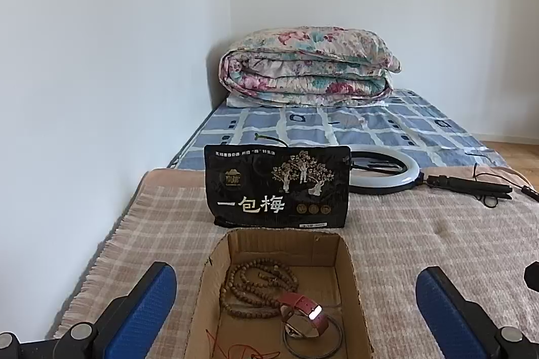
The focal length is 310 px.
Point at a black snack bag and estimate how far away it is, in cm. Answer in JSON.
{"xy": [254, 184], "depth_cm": 51.0}
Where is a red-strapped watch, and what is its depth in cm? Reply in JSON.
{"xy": [298, 305], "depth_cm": 31.7}
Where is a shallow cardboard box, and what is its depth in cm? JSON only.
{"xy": [318, 257], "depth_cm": 44.0}
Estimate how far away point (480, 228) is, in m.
0.523
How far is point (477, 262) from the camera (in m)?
0.440
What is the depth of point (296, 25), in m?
1.570
